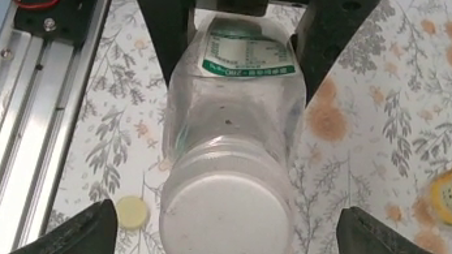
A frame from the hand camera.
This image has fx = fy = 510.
Suppose someone exchanges the positions of the colourless bottle at <229, 180> and the pale yellow cap at <129, 214>; where would the colourless bottle at <229, 180> sit relative to the pale yellow cap at <129, 214> in the photo, right or left?
=> left
If the pale yellow cap at <129, 214> is dragged toward the colourless bottle at <229, 180>, which side of the pale yellow cap at <129, 214> leads, right or left?
=> right
Under the rule 'ignore the pale yellow cap at <129, 214> unless it is the farther of it and the colourless bottle at <229, 180> from the lens', is the pale yellow cap at <129, 214> ignored?
=> no
